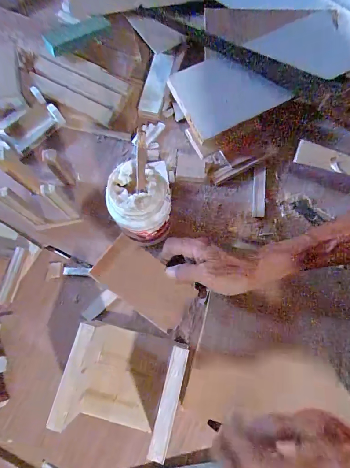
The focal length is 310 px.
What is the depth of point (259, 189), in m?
0.479
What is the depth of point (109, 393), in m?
0.329
